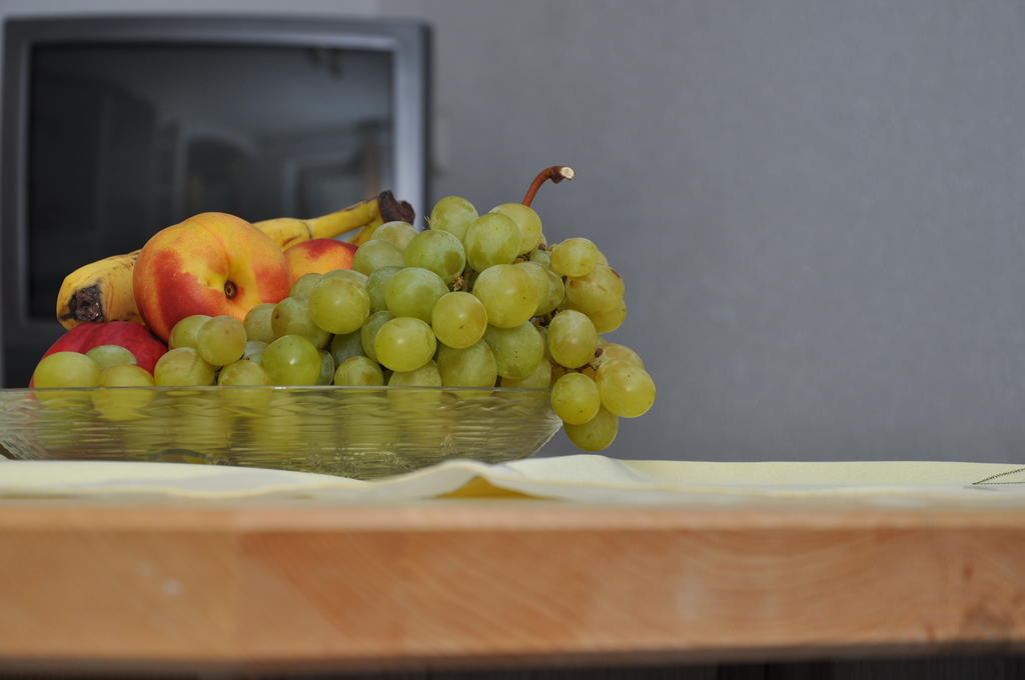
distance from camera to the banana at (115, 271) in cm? Approximately 65.3 cm
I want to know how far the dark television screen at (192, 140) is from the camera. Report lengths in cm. Approximately 181.8 cm
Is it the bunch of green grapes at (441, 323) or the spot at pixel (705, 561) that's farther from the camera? The bunch of green grapes at (441, 323)
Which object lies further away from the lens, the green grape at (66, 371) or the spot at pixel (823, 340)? The spot at pixel (823, 340)
